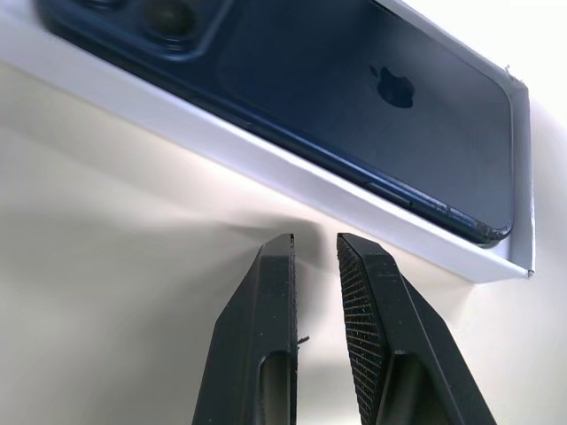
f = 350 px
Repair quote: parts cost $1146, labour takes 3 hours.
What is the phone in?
The phone is in a shallow white box.
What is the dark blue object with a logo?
An Apple smartphone
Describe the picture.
A robot gripper's two dark fingers point toward a dark blue phone lying in a white box on a pale surface.
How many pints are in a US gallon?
8 pints
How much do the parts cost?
The parts cost $1146.
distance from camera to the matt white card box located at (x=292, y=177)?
10.0 cm
